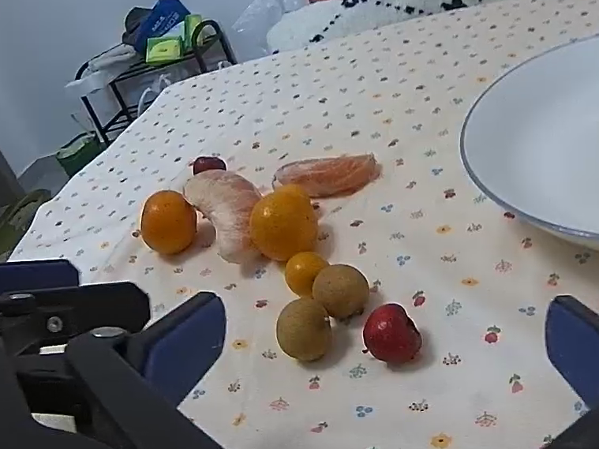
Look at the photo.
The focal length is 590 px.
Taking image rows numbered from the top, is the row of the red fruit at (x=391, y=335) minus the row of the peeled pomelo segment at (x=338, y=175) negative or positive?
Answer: positive
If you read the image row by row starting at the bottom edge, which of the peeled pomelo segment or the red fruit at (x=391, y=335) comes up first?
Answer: the red fruit
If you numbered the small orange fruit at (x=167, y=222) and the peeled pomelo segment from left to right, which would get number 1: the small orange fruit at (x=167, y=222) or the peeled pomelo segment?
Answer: the small orange fruit
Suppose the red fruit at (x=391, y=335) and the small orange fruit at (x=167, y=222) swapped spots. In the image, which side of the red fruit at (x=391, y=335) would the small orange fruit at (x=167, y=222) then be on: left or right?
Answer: right
